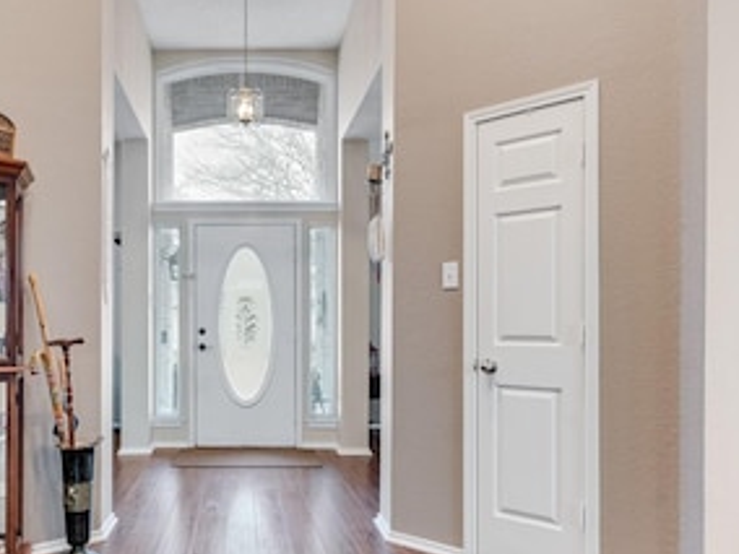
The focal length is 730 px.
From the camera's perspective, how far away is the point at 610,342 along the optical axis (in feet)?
10.3

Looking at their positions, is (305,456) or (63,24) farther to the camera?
(305,456)

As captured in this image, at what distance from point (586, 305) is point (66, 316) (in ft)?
7.78

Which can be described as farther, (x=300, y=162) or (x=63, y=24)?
(x=300, y=162)

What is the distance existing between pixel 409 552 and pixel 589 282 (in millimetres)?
1520

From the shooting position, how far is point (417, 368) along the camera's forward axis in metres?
3.72

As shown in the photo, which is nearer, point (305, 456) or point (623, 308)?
point (623, 308)

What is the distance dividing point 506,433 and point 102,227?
2.22 m

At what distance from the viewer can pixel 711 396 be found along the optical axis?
112 inches

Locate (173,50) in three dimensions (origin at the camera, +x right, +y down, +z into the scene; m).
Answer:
(-1.70, -1.93, 6.15)

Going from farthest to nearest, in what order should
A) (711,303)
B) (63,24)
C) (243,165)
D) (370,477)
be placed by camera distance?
(243,165) → (370,477) → (63,24) → (711,303)

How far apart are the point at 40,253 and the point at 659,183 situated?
2663mm

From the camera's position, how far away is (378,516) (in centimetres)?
412

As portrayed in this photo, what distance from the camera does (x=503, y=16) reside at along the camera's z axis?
3514 millimetres

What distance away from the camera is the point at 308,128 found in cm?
659

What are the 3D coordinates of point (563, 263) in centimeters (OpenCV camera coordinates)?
(78, -5, 329)

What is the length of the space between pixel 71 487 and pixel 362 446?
3344 mm

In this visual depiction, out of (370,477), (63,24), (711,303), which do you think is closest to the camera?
(711,303)

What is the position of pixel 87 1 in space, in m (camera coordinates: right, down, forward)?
(-1.43, -1.38, 3.56)

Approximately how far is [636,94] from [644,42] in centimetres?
20

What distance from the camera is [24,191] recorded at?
3.12 m

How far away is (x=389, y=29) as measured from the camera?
401 centimetres

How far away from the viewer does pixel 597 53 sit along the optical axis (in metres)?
3.24
